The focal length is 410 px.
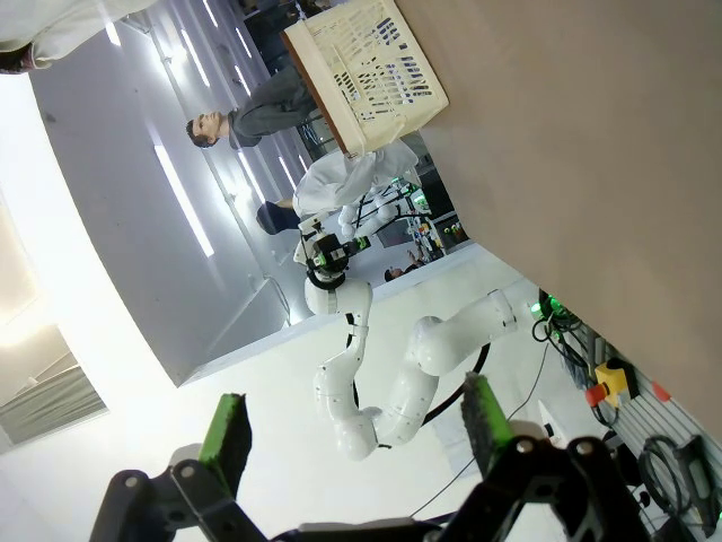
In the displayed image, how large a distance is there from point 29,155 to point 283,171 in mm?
5201

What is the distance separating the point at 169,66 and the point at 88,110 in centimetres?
204.5

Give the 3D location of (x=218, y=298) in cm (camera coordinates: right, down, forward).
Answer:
(-114.7, 14.6, 309.9)

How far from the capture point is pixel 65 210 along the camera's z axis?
1842 millimetres

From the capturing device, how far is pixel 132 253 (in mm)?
2250

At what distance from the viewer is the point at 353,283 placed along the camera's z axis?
41.58 inches

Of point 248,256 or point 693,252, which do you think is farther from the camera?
point 248,256

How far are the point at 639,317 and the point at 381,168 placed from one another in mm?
1693

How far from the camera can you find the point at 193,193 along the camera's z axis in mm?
3427

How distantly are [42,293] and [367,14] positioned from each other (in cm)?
249.2

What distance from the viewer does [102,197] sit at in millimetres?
2118

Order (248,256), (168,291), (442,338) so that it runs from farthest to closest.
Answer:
(248,256) > (168,291) > (442,338)

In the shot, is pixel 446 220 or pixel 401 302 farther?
pixel 446 220

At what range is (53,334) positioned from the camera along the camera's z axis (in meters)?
2.136

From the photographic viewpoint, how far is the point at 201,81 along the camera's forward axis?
15.035 feet

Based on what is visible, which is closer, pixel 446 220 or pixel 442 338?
pixel 442 338

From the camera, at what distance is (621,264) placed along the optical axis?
1.078 ft

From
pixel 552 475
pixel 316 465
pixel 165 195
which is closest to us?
pixel 552 475

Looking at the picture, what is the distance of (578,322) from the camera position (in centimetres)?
79.3

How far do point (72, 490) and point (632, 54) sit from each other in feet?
12.661

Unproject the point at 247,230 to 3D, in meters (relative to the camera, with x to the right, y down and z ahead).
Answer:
(-1.251, -0.545, 4.304)

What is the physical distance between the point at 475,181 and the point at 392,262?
386.9 centimetres

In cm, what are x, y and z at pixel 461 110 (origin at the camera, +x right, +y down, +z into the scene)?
(16.3, -27.6, 60.1)
